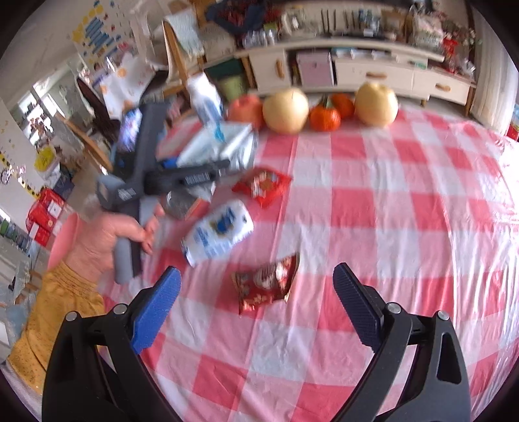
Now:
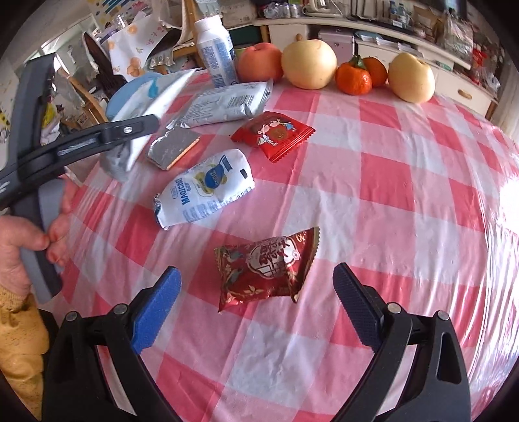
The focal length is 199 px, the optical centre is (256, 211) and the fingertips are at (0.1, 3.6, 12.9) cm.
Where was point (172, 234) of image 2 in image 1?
[198, 268]
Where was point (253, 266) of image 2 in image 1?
[258, 283]
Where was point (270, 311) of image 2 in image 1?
[273, 312]
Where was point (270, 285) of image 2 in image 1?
[270, 294]
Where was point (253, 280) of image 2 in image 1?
[259, 292]
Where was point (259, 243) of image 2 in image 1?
[261, 267]
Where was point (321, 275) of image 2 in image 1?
[306, 283]
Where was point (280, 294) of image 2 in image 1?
[277, 299]
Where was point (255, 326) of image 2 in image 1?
[264, 324]
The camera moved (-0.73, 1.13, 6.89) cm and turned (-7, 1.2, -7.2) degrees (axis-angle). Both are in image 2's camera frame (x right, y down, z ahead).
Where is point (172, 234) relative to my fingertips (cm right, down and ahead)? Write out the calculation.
In image 1: (198, 268)
Lens distortion: small
With the camera's turn undone = (198, 268) rotated by (7, -1.2, 7.2) degrees = (190, 235)
Parallax in x = 190 - 172 = 18 px
Pixels from centre = 190 - 256 = -66 px
Depth = (focal length * move right - pixels from centre * move ahead) / parallax = (199 * (-0.73) - (-66) * 6.89) / 18 = (-145.27 - (-454.74)) / 18 = 309.47 / 18 = 17.2 cm
Right of the camera ~ -7.7 cm
Down from the camera ~ 2.1 cm
Offset = (right, down, depth) - fingertips = (-7.7, 2.1, 17.2) - (0.1, 3.6, 12.9) = (-7.8, -1.5, 4.3) cm
Between the fingers? no
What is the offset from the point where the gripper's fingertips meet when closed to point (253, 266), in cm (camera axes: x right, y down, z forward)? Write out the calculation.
In image 1: (258, 283)
Lens distortion: too large to triangulate
Depth by eye ~ 11.5 cm
Right of the camera = (x - centre x) * depth / focal length = (253 - 256) * 11.5 / 199 = -0.2 cm
Down from the camera = (y - centre y) * depth / focal length = (266 - 211) * 11.5 / 199 = 3.2 cm
Offset = (right, down, depth) - fingertips = (-0.2, 3.2, 11.5) - (0.1, 3.6, 12.9) = (-0.3, -0.4, -1.4) cm
Between the fingers? yes
